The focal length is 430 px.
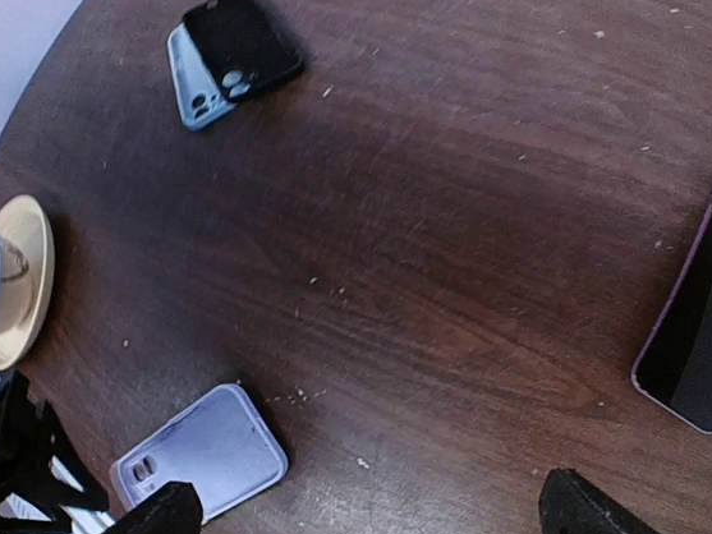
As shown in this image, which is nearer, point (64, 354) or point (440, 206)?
point (440, 206)

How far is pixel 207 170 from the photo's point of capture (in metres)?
0.345

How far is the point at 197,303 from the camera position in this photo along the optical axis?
1.038 feet

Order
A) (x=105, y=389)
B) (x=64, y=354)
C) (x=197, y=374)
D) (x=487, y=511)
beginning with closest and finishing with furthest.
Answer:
(x=487, y=511)
(x=197, y=374)
(x=105, y=389)
(x=64, y=354)

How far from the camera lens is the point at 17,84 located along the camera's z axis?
53.6 cm

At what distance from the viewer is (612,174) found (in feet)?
0.805

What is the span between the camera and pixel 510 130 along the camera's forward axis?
273mm

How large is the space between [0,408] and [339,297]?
221 mm

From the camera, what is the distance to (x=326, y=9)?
1.154 feet

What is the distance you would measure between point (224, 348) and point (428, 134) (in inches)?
8.27

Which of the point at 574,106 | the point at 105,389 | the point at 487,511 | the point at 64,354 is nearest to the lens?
the point at 487,511

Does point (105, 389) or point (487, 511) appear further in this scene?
point (105, 389)

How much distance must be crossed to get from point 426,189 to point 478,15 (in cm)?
16.3

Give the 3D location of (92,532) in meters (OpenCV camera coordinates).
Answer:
(-0.248, 0.247, 0.301)

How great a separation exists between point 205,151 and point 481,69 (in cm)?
23.5

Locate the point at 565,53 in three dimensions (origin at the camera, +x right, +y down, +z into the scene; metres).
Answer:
(0.157, -0.162, 0.273)

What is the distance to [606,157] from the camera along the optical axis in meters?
0.249

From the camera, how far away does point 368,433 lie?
256mm

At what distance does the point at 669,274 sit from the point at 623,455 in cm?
11.4

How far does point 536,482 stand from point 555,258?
0.446ft

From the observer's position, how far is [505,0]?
0.299 m

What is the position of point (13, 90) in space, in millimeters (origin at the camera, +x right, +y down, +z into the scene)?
(-583, -302, 534)
